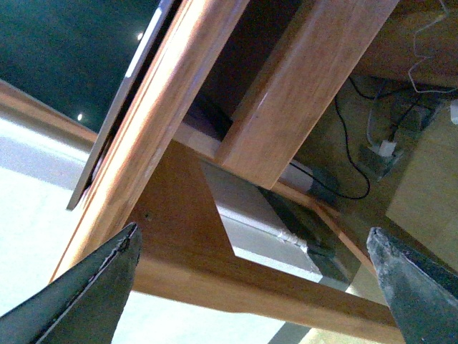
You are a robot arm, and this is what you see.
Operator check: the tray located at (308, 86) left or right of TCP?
Confirmed: right.
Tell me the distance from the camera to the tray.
Around 6.9 inches.
